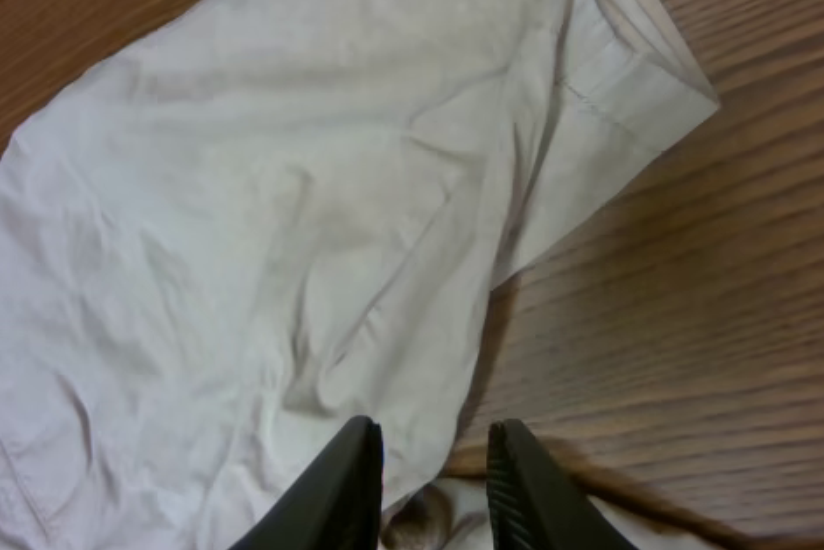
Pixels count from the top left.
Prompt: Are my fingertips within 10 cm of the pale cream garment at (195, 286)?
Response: Nope

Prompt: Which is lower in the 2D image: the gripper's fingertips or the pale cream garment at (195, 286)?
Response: The gripper's fingertips

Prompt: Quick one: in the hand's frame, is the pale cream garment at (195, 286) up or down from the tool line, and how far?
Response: 7.8 cm down

